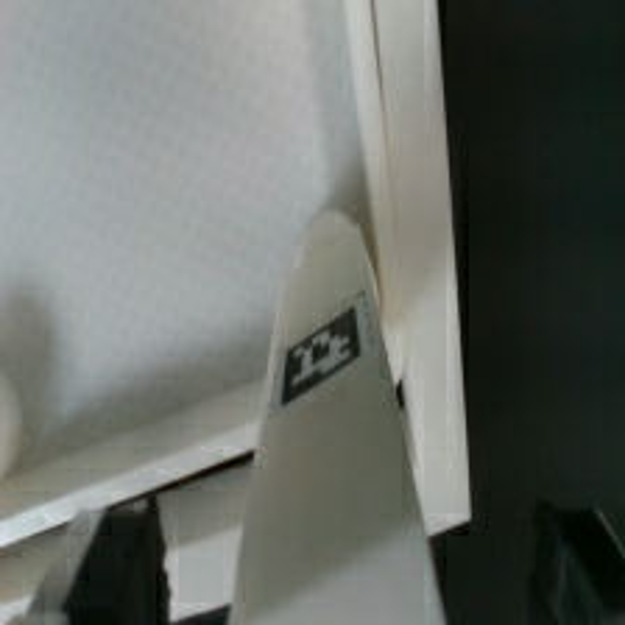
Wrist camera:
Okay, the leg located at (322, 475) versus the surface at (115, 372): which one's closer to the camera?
leg located at (322, 475)
